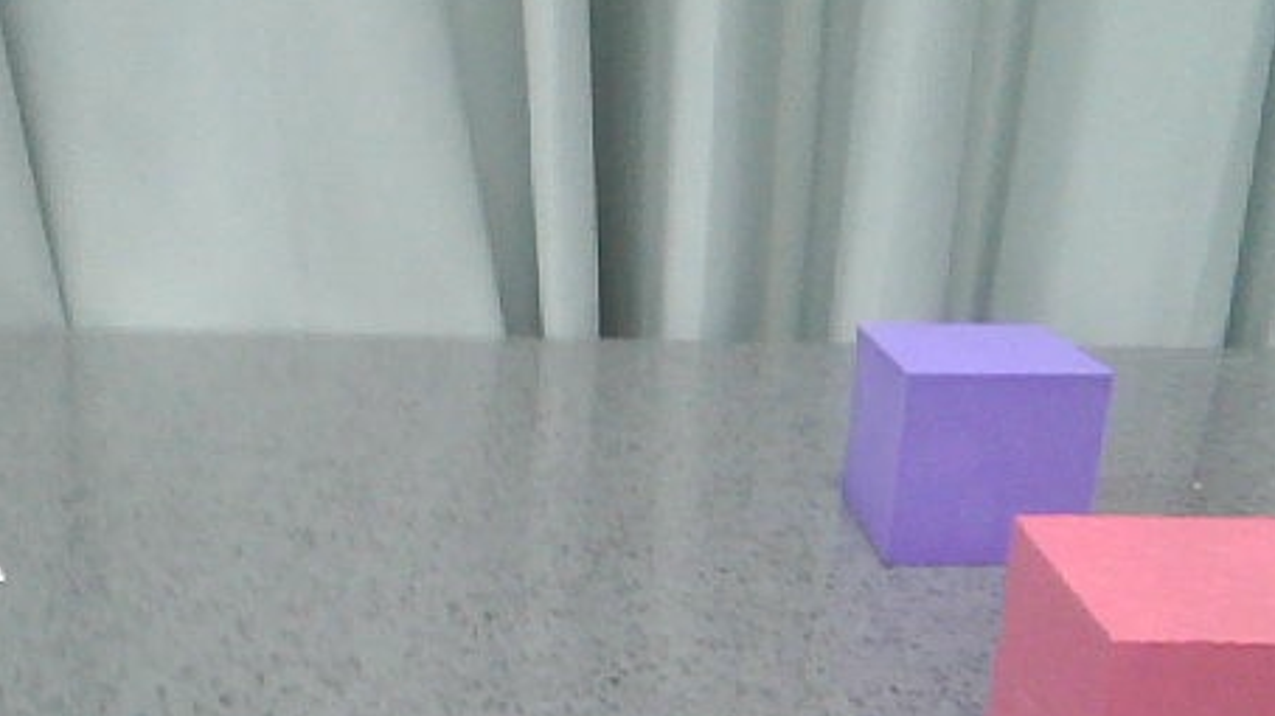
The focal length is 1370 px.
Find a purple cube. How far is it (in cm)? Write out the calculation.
Pixel: (978, 419)
Endpoints: (848, 440), (1100, 450)
Span in pixels = √((1100 - 848)² + (450 - 440)²) = 252 px
Physical span ≈ 7.9 cm
Depth = focal length × physical span / span in pixels = 1370 × 7.9 / 252 = 42.9 cm
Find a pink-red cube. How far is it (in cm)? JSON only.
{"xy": [1214, 708], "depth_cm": 23.9}
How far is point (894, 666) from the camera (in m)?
0.349
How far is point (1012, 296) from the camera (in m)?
0.689
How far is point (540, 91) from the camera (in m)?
0.601
